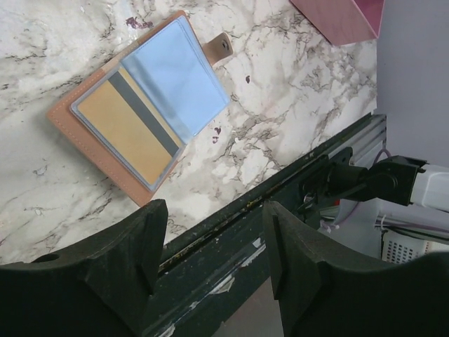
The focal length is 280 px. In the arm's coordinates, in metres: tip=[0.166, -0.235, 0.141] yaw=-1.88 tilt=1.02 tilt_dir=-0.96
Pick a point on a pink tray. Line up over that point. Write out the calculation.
Pink tray: pixel (346, 21)
Spot straight below the gripper: (126, 182)
Error right in the picture: about 0.309 m
Error up in the picture: about 0.197 m
Picture right, in the arm's axes = (cos(yaw), sin(yaw)) = (cos(-1.88), sin(-1.88)) = (-0.304, -0.953)
Picture up, in the arm's axes = (-sin(yaw), cos(yaw)) = (0.953, -0.304)
Move = error right * picture right + error up * picture up = 0.309 * (-0.304, -0.953) + 0.197 * (0.953, -0.304) = (0.094, -0.354) m
Target = tip + move = (0.166, -0.235) + (0.094, -0.354) = (0.260, -0.589) m
Distance to move = sqrt(0.094^2 + (-0.354)^2) = 0.366 m
Already lined up (within 0.02 m)? 0.366 >= 0.02, so no
